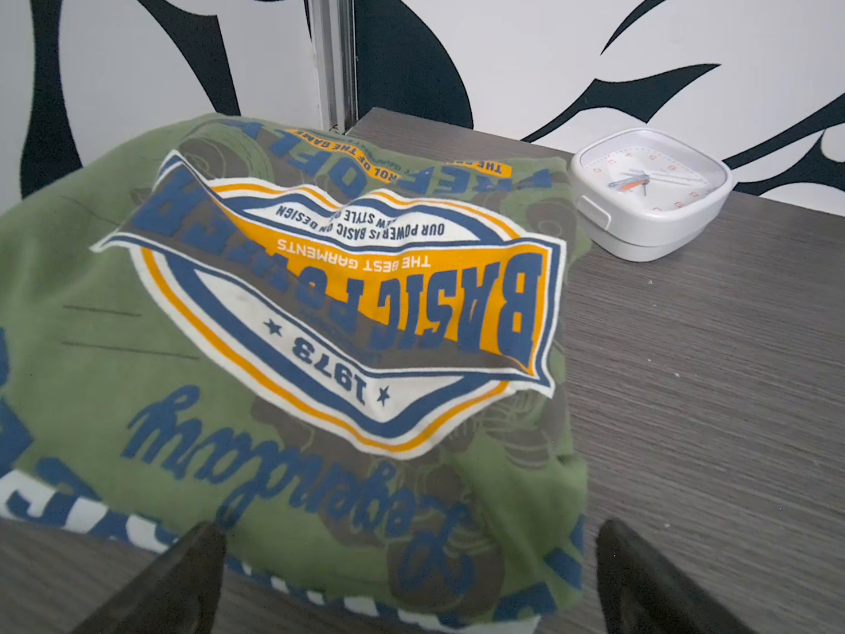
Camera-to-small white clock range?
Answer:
27.3cm
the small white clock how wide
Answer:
9.8cm
